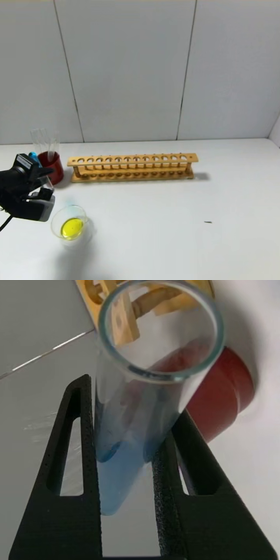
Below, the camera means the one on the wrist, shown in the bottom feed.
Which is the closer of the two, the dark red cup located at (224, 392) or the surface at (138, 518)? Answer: the dark red cup located at (224, 392)
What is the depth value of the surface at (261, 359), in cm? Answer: about 28.3 centimetres
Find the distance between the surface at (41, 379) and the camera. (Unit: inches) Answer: about 17.0 inches
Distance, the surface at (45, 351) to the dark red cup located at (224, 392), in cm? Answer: about 24.6 centimetres
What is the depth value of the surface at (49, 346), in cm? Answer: about 43.3 centimetres
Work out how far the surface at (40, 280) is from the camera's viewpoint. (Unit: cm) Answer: about 41.4 centimetres
